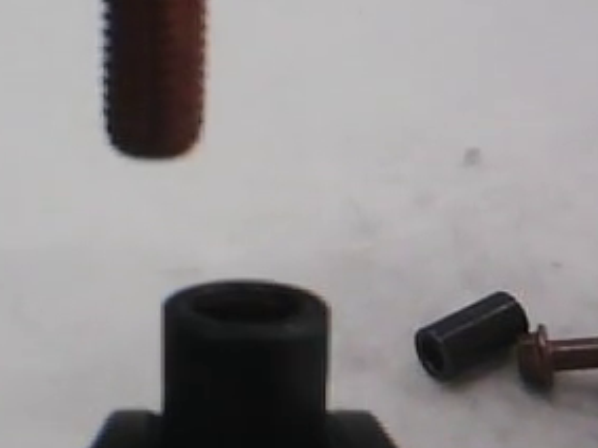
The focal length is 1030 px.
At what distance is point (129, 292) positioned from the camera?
14.31 inches

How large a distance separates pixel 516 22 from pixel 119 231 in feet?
0.78

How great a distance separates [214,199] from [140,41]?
31.4 centimetres

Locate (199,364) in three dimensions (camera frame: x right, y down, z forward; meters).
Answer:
(-0.010, 0.014, 0.104)

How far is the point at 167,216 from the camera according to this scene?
39.6 centimetres

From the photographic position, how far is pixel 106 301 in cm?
36.0

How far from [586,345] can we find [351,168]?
5.09 inches

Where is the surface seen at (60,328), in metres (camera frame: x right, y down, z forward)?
(-0.081, 0.036, 0.349)

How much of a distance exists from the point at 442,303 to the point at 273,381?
10.44 inches

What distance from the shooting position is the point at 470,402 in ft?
1.08

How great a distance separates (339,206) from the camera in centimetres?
40.3

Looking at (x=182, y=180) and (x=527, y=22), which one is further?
(x=527, y=22)

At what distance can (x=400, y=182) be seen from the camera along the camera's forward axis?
0.41m

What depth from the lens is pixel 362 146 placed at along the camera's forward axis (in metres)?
0.43

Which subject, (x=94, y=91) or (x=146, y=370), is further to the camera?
(x=94, y=91)

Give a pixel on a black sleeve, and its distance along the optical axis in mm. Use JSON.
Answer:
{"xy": [241, 440], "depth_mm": 104}

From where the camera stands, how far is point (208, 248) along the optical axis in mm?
382

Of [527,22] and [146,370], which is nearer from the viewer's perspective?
[146,370]
